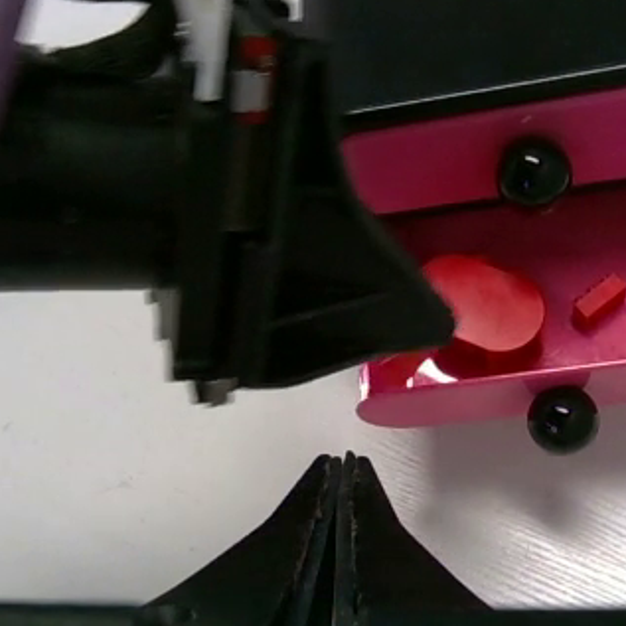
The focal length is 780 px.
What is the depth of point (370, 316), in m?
0.246
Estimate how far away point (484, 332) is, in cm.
34.1
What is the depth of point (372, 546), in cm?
9.9
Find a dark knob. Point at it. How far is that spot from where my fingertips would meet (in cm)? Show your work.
Where the fingertips would meet: pixel (343, 475), depth ≈ 14.9 cm
Dark knob: pixel (561, 415), depth ≈ 32.3 cm
Ahead = object depth − fingertip depth = 32.3 − 14.9 = 17.4 cm
Right of the fingertips ≈ 8.4 cm
Down from the fingertips ≈ -0.5 cm
Straight-line distance = √(ahead² + right² + down²) = √(17.4² + 8.4² + (-0.5)²) = 19.3 cm
